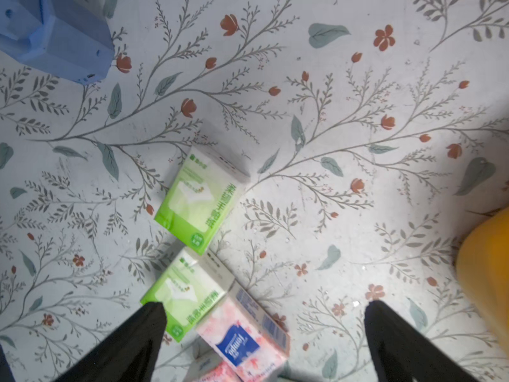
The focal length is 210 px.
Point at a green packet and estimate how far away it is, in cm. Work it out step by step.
Location: (194, 281)
Edges: (165, 270), (209, 310)
Span in pixels = sqrt((209 - 165)^2 + (310 - 270)^2) = 59 px
Real span: about 5.1 cm
Distance from the camera = focal length * real span / span in pixels = 210 * 5.1 / 59 = 18.2 cm
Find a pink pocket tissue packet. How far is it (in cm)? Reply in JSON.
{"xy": [241, 332], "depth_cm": 18.6}
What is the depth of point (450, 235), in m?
0.180
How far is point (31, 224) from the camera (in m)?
0.242
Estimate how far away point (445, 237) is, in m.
0.181
